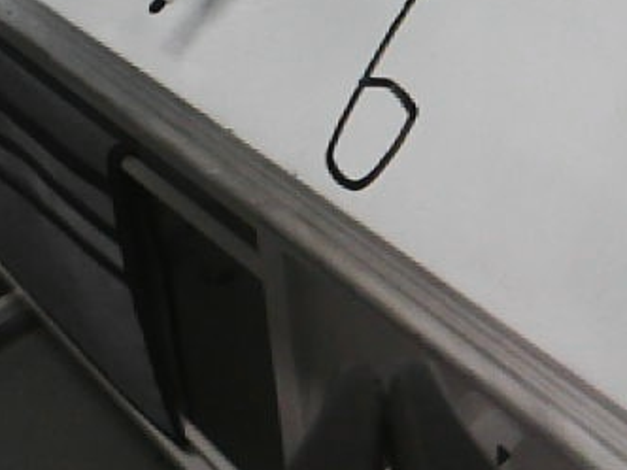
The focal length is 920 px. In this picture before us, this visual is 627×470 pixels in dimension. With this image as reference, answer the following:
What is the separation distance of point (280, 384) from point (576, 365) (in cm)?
28.8

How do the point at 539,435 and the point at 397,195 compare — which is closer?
the point at 539,435

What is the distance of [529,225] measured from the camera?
0.934 feet

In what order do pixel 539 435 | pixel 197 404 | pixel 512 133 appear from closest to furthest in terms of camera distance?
pixel 539 435 → pixel 512 133 → pixel 197 404

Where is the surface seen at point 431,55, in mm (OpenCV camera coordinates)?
(41, -62, 314)

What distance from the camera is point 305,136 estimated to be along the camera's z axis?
1.102 ft

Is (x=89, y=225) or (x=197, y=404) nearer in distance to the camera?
(x=89, y=225)

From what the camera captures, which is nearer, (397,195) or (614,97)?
(614,97)

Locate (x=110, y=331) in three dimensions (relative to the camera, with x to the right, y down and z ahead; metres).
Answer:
(-0.155, 0.073, 0.737)

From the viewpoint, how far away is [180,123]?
1.211 ft

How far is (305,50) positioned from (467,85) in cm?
7.2

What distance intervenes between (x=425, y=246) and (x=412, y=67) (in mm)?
65

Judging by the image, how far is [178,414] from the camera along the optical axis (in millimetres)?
743

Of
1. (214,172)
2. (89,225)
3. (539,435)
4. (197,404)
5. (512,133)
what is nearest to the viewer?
(539,435)

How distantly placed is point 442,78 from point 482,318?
0.085m

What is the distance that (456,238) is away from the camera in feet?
0.966

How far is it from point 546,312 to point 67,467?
1.123m

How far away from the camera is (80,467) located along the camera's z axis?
50.53 inches

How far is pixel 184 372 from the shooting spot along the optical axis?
705 mm

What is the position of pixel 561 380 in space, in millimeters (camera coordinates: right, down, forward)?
(70, 41, 257)

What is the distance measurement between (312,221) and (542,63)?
0.312 ft

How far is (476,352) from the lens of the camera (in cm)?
27.6

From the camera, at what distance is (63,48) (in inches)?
16.49
